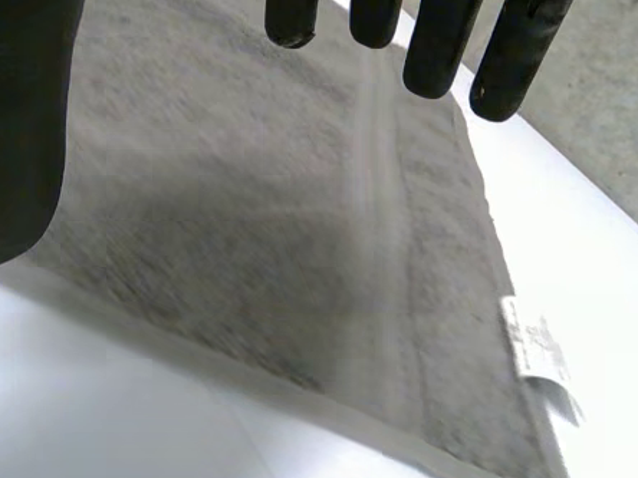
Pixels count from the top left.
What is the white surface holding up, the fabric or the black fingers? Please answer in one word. Fabric
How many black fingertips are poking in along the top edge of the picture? Four fingertips
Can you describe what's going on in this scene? A piece of grey, soft-looking fabric with a raised seam-like band lies on a smooth white surface, with a small pale tag sticking out at its edge. Black robotic fingers reach in from the top and left, and a mottled grey surface shows in the upper right corner.
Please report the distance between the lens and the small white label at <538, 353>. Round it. The depth at the small white label at <538, 353> is 0.27 m.
